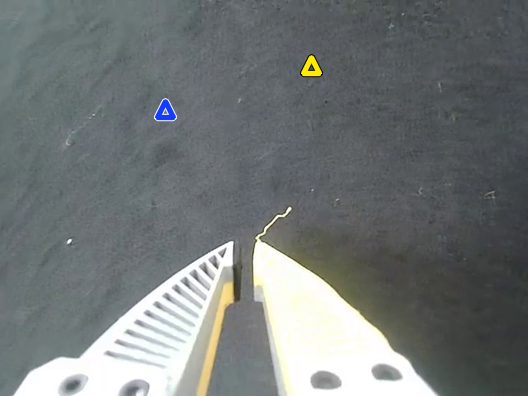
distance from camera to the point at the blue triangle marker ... 182 mm
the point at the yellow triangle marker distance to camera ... 168 mm
